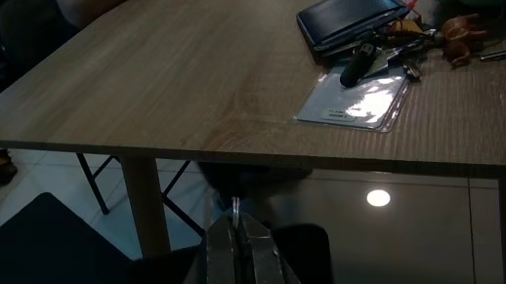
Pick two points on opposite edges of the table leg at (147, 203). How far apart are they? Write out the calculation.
Real size ≈ 4.6 cm
Endpoints: (131, 207), (161, 200)
Apparent size = sqrt((161 - 131)^2 + (207 - 200)^2) = 31 px
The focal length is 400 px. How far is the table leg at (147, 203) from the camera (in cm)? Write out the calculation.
Distance from the camera = focal length * real size / apparent size = 400 * 4.6 / 31 = 59.4 cm
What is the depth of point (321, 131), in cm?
24.1
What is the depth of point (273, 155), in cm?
23.9
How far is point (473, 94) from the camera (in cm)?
22.8
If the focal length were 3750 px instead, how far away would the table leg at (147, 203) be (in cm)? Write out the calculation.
Distance from the camera = focal length * real size / apparent size = 3750 * 4.6 / 31 = 556.5 cm
